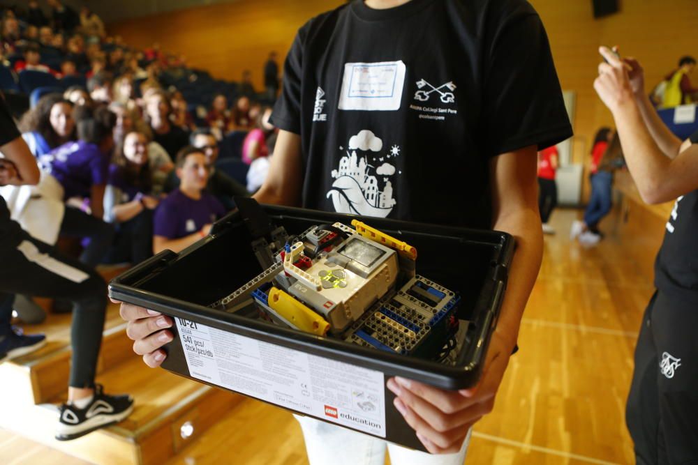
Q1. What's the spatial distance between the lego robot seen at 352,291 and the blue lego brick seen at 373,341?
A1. 0.054 metres

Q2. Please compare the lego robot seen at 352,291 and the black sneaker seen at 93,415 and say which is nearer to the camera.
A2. the lego robot

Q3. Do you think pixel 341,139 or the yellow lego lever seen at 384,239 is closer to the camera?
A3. the yellow lego lever seen at 384,239

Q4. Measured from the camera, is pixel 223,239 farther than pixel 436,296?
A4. yes

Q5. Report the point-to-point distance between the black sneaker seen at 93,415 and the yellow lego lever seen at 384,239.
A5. 1.303 metres

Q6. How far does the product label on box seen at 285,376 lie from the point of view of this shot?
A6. 0.586 metres

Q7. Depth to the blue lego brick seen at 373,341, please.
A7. 0.586 metres

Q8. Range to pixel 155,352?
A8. 0.672 metres

